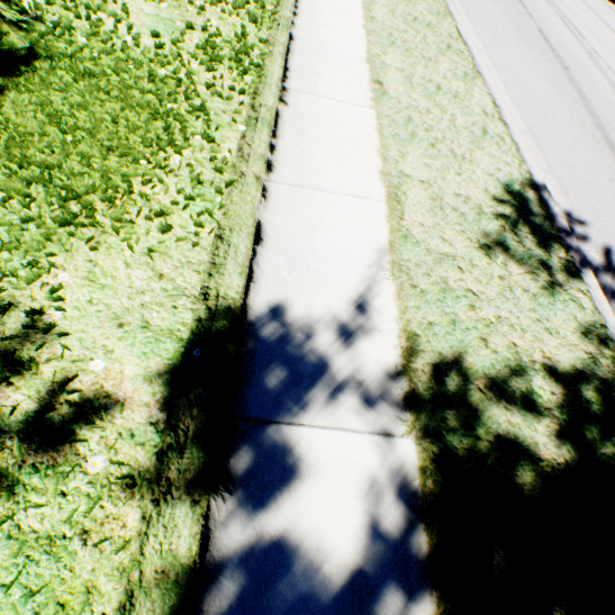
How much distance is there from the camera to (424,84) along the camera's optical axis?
524 centimetres

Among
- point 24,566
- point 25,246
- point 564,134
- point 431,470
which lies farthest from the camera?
point 564,134

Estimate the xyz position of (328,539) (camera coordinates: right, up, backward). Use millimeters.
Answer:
(111, -1207, -1854)

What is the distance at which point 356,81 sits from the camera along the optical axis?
489 cm

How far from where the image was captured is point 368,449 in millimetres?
2154

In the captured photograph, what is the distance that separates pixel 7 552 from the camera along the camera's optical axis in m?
1.66

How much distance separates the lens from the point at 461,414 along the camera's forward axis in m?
2.40

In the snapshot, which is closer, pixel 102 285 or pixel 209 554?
pixel 209 554

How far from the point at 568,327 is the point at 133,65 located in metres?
5.19

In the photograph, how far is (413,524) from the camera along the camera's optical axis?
1.97 m

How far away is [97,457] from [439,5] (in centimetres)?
993

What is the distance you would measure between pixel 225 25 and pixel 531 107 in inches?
193

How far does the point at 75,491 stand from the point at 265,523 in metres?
0.97

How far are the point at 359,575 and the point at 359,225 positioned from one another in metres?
2.57

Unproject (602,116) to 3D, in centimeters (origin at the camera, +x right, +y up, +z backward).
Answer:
(506, 328, -620)

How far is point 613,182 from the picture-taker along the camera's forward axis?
4.93 meters

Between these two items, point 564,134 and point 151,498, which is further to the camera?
point 564,134

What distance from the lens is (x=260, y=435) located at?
81.8 inches

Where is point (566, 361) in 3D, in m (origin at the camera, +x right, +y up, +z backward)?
(2.05, -0.43, -2.83)

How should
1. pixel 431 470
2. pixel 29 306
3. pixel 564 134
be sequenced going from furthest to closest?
pixel 564 134
pixel 29 306
pixel 431 470

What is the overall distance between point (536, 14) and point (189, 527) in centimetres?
1305

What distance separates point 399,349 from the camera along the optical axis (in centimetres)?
260

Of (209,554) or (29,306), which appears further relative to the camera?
(29,306)
